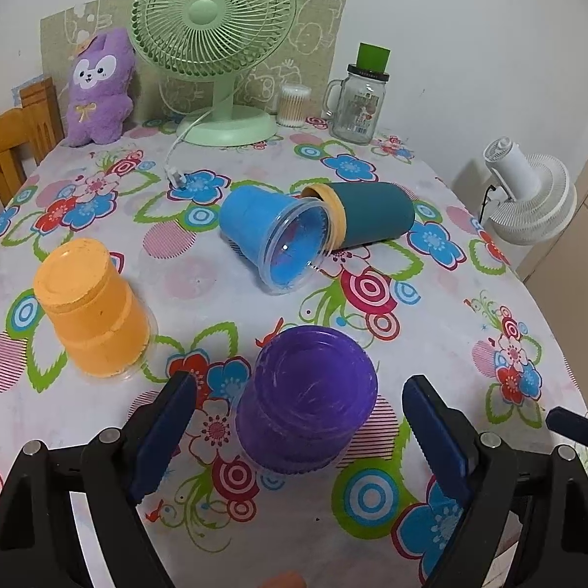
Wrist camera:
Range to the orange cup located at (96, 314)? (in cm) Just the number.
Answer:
14.0
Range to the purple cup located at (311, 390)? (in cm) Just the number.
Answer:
11.5
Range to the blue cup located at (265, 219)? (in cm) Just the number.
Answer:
20.8
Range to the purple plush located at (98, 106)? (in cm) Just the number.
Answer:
34.7
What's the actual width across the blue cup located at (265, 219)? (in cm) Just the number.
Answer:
6.8
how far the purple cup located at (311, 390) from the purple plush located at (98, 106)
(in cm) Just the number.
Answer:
53.5
